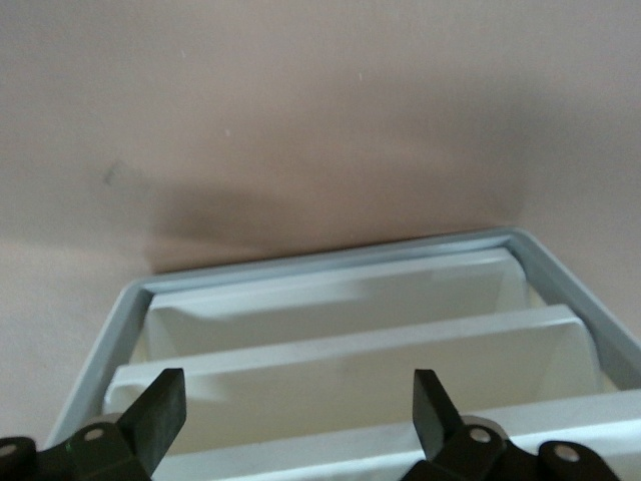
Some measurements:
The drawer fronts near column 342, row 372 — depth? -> 0.210 meters.
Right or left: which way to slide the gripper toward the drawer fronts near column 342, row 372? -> Right.
